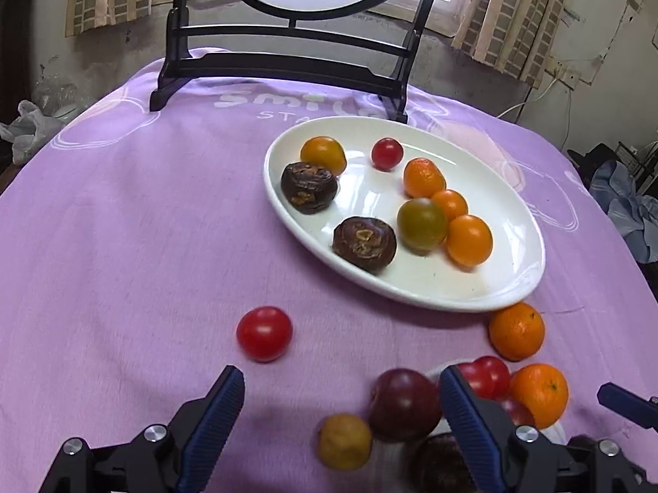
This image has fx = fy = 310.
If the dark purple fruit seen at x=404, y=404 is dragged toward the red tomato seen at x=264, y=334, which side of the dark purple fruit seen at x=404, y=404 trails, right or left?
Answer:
right
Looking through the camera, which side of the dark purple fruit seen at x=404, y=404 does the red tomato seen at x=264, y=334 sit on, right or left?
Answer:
left
